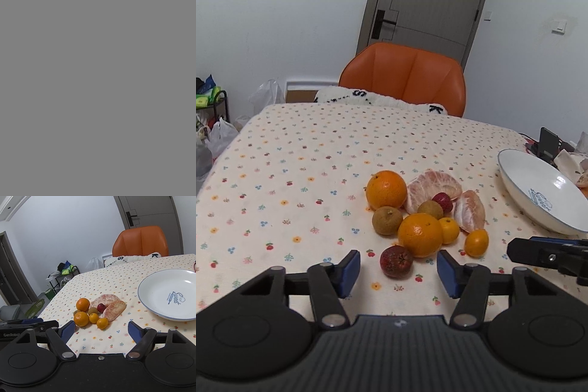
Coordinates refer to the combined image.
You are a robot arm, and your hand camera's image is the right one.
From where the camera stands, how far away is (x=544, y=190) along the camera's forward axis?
1.128ft

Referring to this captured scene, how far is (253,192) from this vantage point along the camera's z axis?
0.704 ft

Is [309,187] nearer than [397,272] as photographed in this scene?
No

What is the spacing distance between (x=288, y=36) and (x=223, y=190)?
1.580m

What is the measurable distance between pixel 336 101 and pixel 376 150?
19.33 inches

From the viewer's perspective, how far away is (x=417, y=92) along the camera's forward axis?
0.803 meters

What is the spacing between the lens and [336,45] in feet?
4.343

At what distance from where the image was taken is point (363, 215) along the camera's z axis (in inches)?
8.84

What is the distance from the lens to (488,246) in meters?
0.222

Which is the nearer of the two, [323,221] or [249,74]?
[323,221]

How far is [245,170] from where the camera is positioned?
0.239 m

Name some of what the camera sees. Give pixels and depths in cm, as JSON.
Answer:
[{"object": "phone stand", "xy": [549, 143], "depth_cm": 47.9}, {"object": "empty white plate", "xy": [523, 168], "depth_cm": 36.2}, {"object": "orange chair", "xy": [405, 76], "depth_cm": 79.4}, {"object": "shelf rack", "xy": [222, 99], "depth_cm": 120.2}, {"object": "dark red fruit", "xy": [396, 261], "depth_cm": 16.7}]

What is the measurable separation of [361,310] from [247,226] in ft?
0.431

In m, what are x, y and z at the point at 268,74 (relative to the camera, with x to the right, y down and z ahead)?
(-0.924, -0.904, 1.316)

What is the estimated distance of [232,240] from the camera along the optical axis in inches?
6.46

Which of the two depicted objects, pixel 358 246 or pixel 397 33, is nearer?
pixel 358 246

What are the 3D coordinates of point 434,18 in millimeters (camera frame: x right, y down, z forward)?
(308, -1366, 1297)

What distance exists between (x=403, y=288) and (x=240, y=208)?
17.9 cm
